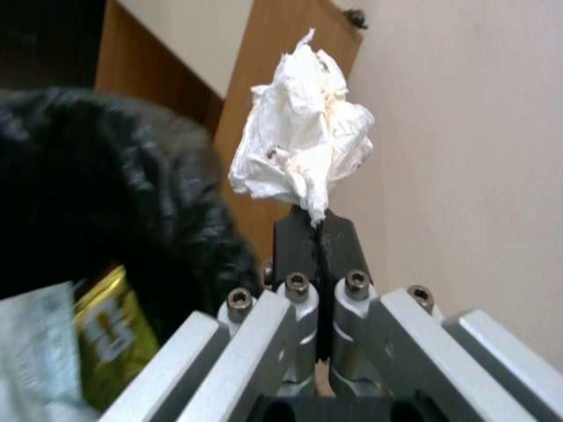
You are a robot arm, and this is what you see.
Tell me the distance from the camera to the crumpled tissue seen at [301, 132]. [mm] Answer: 126 millimeters
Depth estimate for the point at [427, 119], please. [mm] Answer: 621 millimeters
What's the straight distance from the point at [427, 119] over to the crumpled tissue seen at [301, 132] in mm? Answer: 597 millimeters
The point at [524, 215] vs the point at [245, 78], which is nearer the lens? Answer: The point at [245, 78]
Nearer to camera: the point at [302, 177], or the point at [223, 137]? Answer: The point at [302, 177]
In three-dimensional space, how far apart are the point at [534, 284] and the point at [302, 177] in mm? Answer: 622 millimeters
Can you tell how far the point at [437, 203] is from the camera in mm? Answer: 620 millimeters
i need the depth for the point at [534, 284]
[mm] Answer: 528 millimeters
